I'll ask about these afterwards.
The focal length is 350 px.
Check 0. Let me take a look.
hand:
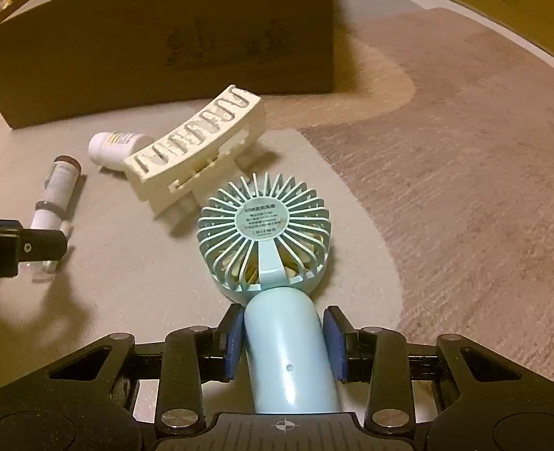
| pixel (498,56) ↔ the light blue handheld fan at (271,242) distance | 0.339 m. |
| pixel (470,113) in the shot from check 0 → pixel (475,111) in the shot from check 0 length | 0.007 m. |
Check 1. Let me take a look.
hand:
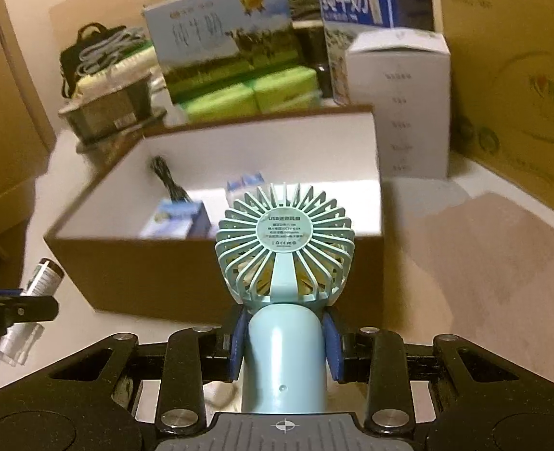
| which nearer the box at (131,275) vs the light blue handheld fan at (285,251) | The light blue handheld fan. |
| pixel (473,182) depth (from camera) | 0.452 m. |
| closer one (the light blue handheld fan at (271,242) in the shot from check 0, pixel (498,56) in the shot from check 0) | The light blue handheld fan at (271,242) in the shot from check 0. |
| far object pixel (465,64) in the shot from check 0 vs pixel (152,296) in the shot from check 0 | Pixel (465,64) in the shot from check 0. |
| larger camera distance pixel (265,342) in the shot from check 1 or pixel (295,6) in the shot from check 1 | Pixel (295,6) in the shot from check 1. |
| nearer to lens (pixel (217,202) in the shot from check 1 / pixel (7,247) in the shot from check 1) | Pixel (217,202) in the shot from check 1. |
